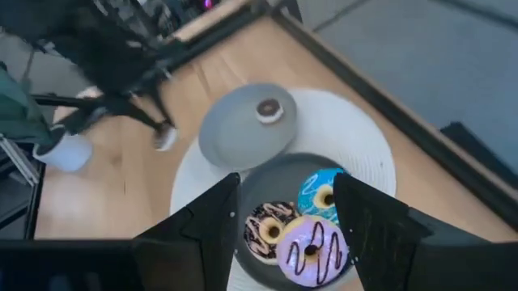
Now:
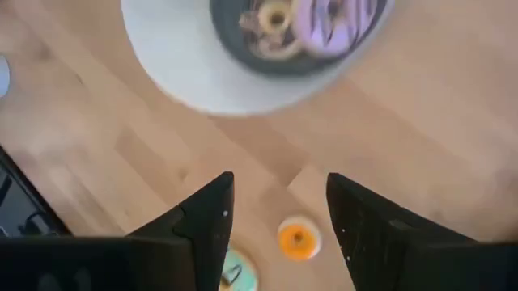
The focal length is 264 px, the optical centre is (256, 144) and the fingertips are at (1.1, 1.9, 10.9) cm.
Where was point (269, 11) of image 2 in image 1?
[268, 226]
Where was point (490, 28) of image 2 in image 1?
out of view
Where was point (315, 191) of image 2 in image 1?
out of view
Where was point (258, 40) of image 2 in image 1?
[253, 240]
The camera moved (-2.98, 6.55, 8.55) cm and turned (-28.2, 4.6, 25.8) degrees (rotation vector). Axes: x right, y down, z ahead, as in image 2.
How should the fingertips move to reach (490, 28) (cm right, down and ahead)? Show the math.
Match in image 1: out of view, so can't triangulate
Depth ≈ 21.8 cm
Right of the camera ≈ 19.6 cm
Down from the camera ≈ -9.7 cm
From the fingertips = (right, down, depth) - fingertips = (19.6, -9.7, 21.8) - (1.1, 1.9, 10.9) = (18.5, -11.6, 10.9) cm
If I closed now, would that point be between the fingertips? no
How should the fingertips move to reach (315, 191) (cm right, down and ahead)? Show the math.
Match in image 1: out of view, so can't triangulate
Depth ≈ 28.1 cm
Right of the camera = (x - centre x) · depth / focal length = (315 - 256) · 28.1 / 264 = 6.3 cm
Down from the camera = (y - centre y) · depth / focal length = (191 - 144) · 28.1 / 264 = 5.0 cm
From the fingertips = (right, down, depth) - fingertips = (6.3, 5.0, 28.1) - (1.1, 1.9, 10.9) = (5.2, 3.1, 17.2) cm
If I closed now, would that point be between the fingertips? no
